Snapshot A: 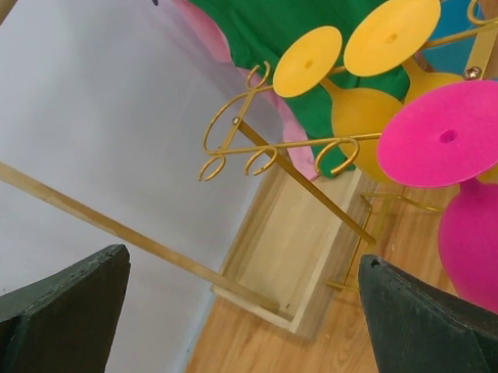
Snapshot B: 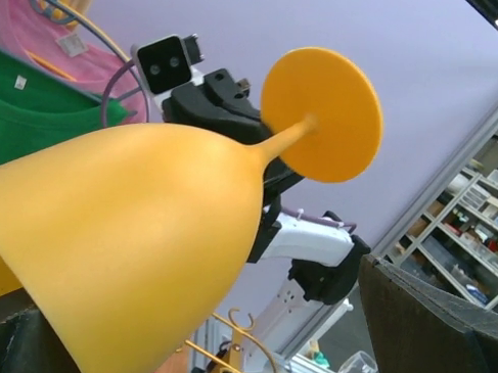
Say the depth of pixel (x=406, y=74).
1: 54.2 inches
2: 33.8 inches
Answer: 2
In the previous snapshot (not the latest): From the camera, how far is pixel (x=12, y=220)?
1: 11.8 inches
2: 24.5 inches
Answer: 2
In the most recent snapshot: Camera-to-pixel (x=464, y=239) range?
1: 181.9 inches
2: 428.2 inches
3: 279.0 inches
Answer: 1
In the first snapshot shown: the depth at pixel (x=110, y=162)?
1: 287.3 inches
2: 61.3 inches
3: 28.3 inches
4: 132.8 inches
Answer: 3
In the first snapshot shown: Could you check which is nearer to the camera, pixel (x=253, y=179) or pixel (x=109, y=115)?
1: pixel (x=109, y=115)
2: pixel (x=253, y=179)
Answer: 1
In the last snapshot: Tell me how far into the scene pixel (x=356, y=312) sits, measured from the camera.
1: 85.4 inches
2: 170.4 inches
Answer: 2
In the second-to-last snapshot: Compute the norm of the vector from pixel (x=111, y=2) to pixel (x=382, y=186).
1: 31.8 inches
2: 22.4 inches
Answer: 2
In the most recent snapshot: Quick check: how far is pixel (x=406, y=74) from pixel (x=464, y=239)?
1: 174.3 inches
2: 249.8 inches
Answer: 1
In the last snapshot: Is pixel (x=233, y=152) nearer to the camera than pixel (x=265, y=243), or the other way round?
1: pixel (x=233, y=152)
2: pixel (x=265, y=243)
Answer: 1
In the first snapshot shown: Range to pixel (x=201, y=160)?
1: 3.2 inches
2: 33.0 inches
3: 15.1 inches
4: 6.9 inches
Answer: 2
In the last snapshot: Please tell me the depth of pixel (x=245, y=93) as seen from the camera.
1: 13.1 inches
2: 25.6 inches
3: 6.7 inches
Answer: 1
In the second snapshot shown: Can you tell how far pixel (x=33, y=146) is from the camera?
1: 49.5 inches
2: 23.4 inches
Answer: 2
